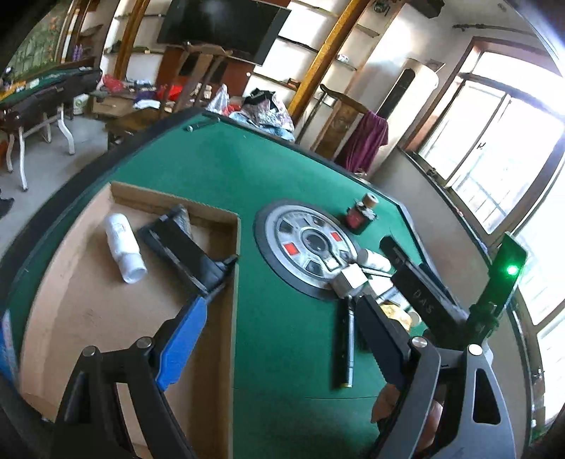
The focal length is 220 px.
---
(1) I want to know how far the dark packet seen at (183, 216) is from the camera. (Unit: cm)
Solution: It's roughly 25.5 cm from the lens.
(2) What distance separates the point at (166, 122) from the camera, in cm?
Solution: I'd say 47.0 cm.
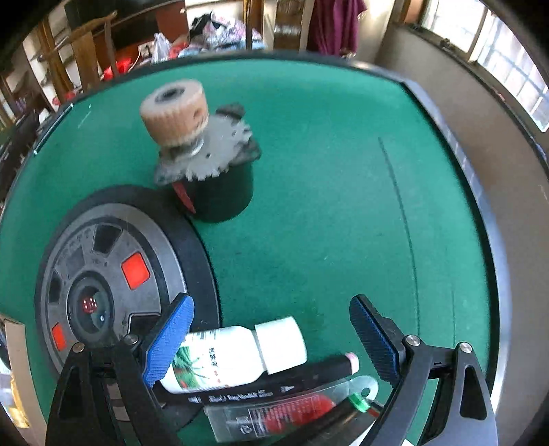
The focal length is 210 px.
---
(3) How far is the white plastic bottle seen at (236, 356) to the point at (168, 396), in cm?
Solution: 5.9 cm
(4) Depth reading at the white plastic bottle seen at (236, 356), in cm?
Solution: Close to 8.9 cm.
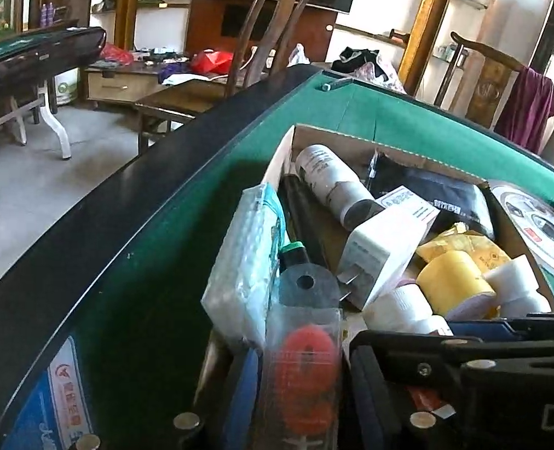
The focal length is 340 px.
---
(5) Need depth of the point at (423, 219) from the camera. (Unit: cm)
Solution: It's 20.5 cm away.
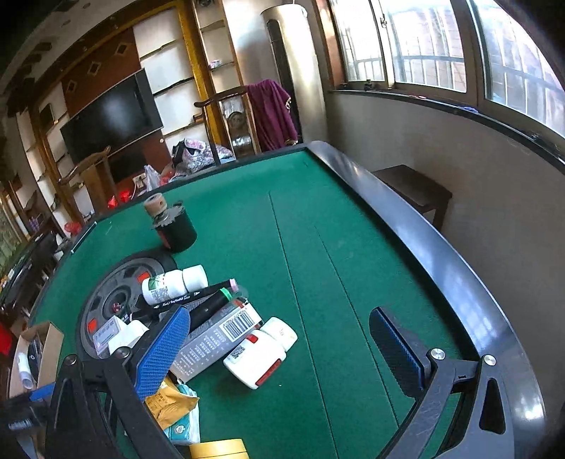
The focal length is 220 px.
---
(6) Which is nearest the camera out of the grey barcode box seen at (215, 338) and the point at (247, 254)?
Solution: It looks like the grey barcode box seen at (215, 338) is nearer.
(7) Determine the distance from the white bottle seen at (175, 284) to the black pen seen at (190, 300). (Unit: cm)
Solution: About 2.8 cm, straight-line.
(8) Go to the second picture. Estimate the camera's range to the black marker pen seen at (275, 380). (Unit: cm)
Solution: It's roughly 9.7 cm from the lens.
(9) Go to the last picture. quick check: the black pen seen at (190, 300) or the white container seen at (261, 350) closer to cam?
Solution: It's the white container.
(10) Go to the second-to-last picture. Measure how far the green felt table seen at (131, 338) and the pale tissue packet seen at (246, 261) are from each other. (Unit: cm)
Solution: It's about 7.9 cm.
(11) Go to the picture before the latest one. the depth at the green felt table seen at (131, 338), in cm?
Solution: 14.9 cm or so.
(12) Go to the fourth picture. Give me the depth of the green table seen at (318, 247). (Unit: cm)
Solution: Approximately 26.2 cm.
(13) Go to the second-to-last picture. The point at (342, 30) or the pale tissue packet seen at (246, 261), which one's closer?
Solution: The pale tissue packet seen at (246, 261) is the nearer one.
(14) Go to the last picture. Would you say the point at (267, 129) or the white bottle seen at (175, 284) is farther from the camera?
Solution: the point at (267, 129)
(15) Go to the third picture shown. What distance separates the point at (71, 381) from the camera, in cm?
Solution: Maybe 12.4 cm.
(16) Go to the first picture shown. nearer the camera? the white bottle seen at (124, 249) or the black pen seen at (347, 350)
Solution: The white bottle, I think.
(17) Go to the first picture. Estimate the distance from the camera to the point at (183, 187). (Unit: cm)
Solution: Close to 34.4 cm.
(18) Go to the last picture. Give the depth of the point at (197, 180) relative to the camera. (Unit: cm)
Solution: I'd say 54.9 cm.
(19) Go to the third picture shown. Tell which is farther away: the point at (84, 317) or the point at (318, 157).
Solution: The point at (318, 157) is farther.
